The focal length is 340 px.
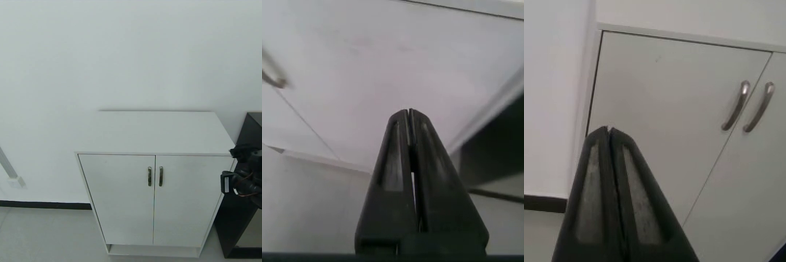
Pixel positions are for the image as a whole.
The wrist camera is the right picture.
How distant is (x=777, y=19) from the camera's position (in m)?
0.62

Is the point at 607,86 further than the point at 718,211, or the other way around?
the point at 718,211

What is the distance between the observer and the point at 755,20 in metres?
0.59

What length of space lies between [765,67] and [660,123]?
0.17 metres

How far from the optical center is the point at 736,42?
0.51m

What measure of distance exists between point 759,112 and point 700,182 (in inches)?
7.12

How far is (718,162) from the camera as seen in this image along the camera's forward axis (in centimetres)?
65.7

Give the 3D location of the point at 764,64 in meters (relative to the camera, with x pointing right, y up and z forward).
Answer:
(0.152, 0.095, 0.541)

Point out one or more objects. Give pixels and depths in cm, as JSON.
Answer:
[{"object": "cabinet", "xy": [718, 86], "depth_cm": 55.0}]

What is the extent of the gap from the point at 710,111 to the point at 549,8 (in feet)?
1.30

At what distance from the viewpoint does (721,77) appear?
0.54m

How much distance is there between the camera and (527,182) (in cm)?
99.5

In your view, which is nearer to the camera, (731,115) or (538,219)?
(731,115)

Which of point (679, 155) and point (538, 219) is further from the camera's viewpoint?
point (538, 219)

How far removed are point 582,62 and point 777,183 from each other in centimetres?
47.5

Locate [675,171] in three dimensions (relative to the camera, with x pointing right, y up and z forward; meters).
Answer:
(0.035, -0.075, 0.654)

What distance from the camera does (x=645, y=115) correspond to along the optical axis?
555mm

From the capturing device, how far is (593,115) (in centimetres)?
53.2
